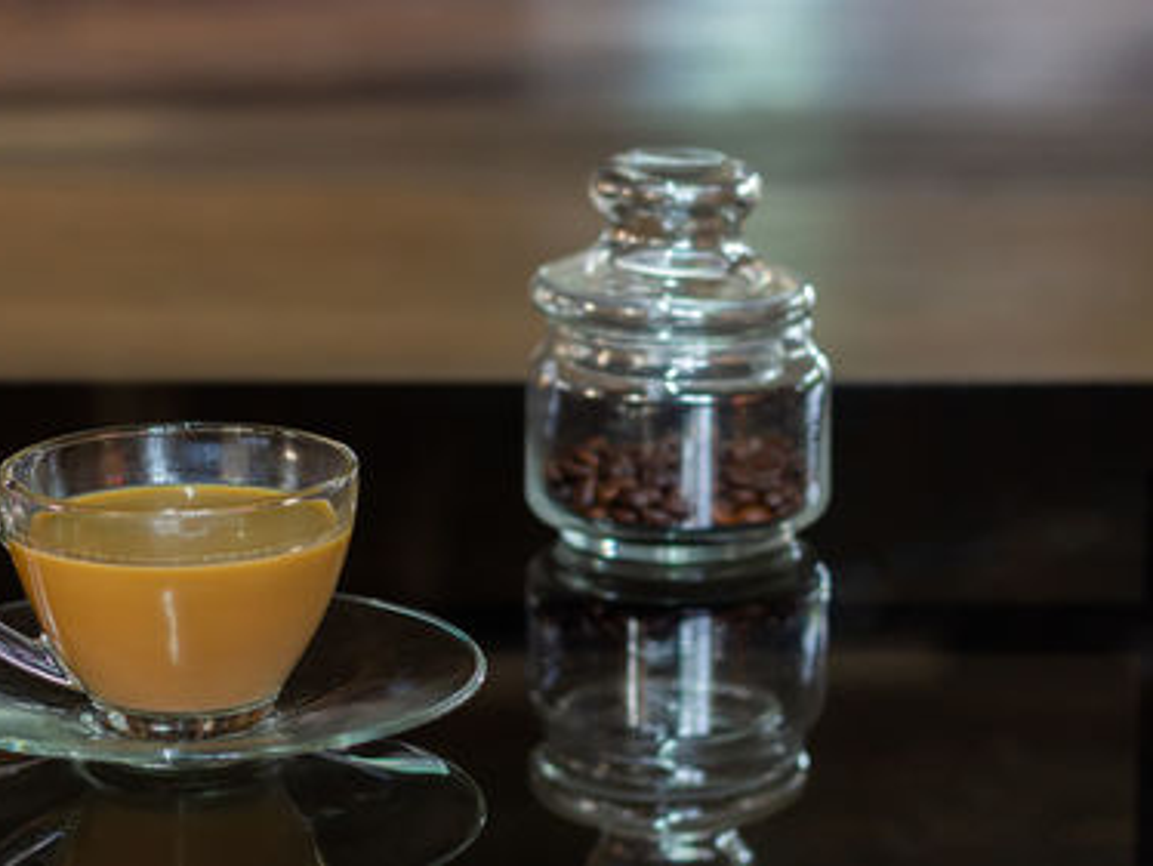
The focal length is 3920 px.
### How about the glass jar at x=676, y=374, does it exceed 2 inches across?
yes

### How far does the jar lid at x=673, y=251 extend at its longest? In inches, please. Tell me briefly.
Approximately 3.0 inches.

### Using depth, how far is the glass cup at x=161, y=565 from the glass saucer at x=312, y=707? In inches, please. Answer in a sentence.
That's roughly 2.2 inches.

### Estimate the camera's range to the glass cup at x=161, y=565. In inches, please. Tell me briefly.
35.7 inches from the camera.

